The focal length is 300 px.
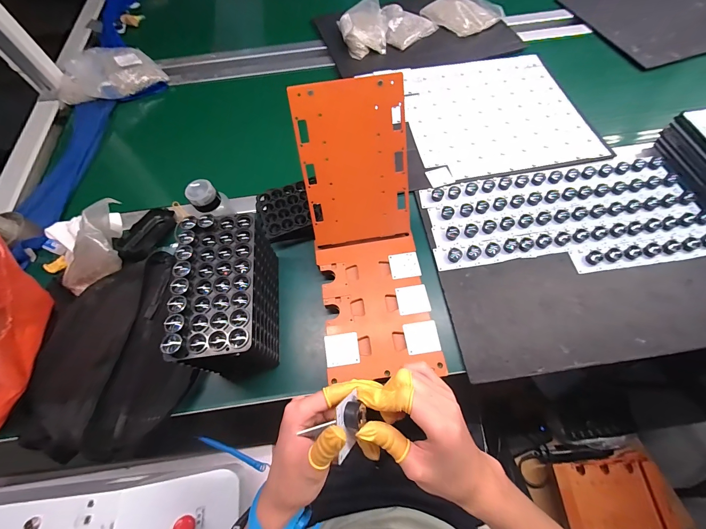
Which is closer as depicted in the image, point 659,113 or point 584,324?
point 584,324

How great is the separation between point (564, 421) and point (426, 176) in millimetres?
808

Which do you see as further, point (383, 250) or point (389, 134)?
point (383, 250)

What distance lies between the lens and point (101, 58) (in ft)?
2.504

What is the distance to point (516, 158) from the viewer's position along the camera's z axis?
0.614 metres

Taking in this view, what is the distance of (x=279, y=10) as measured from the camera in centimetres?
95.1

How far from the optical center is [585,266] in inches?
19.98

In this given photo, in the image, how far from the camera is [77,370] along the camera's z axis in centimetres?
42.8

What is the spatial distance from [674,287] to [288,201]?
25.98 inches

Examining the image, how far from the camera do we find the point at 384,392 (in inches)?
10.28

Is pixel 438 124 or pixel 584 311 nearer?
pixel 584 311

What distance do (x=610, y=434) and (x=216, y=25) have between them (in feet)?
5.427

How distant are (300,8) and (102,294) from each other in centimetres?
102.1

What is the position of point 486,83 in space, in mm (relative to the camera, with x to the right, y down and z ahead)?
(318, -431, 713)

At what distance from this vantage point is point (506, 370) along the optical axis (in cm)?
44.6

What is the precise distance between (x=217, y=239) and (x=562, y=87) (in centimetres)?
84.9

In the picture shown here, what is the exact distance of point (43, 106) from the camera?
747 millimetres

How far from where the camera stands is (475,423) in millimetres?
585

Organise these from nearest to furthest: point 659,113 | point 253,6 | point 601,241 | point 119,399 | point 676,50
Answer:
point 119,399
point 601,241
point 659,113
point 676,50
point 253,6

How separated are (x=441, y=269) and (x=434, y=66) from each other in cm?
54.4

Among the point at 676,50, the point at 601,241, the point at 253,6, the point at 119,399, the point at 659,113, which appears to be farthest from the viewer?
the point at 253,6

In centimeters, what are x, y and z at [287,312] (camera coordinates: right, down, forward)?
(-11.1, 8.1, 50.5)

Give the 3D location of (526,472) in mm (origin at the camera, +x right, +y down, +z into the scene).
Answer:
(477, 574, 825)
